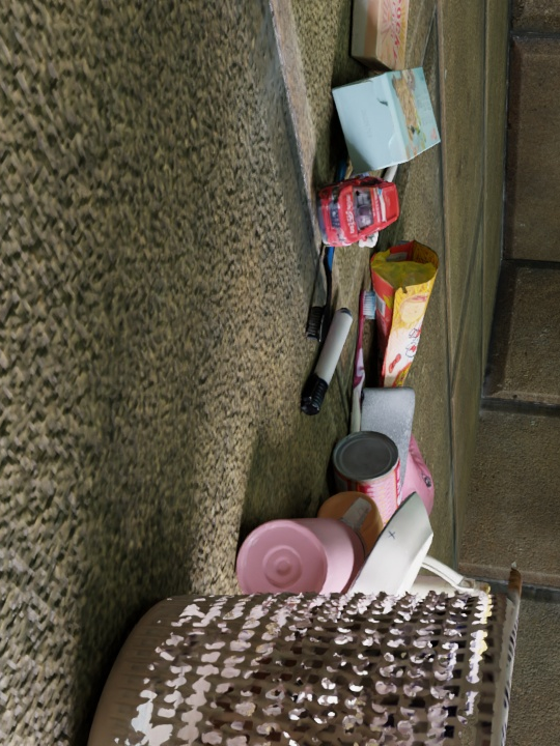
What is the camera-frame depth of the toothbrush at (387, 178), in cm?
101.6
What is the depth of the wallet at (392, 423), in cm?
105.1
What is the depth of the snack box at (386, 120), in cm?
85.9
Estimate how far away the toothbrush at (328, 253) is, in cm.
81.0
